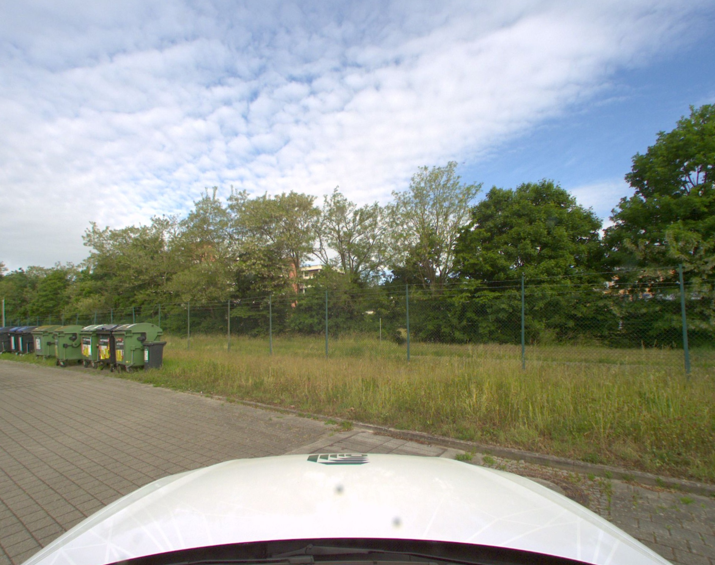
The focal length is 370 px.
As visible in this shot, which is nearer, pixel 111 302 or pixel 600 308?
pixel 600 308

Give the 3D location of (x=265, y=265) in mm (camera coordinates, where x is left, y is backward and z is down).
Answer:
(7534, -29310, -1270)

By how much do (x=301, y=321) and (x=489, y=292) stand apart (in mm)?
13643

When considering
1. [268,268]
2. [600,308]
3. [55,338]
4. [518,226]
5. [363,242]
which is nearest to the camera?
[55,338]

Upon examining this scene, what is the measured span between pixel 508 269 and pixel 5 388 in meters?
20.9

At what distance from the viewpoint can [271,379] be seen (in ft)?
24.0

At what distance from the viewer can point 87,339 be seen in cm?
1133

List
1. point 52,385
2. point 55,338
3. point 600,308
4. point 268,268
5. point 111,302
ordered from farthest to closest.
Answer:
point 111,302 → point 268,268 → point 600,308 → point 55,338 → point 52,385

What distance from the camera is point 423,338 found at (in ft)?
85.5

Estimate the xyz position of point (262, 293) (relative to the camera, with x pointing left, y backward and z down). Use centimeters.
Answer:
(876, -3303, 103)

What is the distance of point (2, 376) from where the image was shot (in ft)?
31.0

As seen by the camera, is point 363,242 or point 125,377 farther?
point 363,242

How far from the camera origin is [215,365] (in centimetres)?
934

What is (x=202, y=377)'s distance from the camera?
843 centimetres

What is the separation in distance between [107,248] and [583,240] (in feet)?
169

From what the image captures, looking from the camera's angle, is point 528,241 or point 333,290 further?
point 333,290

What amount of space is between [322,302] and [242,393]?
69.0 ft

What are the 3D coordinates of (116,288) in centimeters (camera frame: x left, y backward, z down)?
(3162, -4604, 81)

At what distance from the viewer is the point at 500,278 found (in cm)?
2096

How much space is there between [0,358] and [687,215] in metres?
33.4

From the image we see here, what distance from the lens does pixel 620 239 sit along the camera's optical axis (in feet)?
64.4

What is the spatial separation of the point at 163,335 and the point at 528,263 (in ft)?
72.6

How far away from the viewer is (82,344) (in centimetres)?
1163
